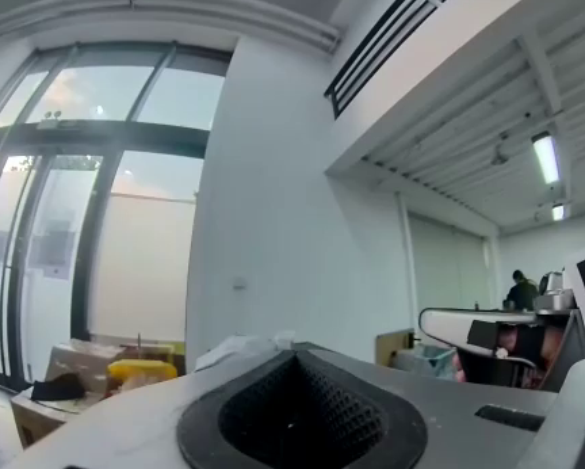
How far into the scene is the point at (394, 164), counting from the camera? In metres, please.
2.3 m
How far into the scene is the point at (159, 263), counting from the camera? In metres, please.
1.5 m
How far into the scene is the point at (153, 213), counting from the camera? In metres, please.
1.6 m
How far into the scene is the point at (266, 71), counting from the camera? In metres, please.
2.2 m
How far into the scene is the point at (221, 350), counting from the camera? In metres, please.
0.7 m
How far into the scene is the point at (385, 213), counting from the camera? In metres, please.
2.3 m
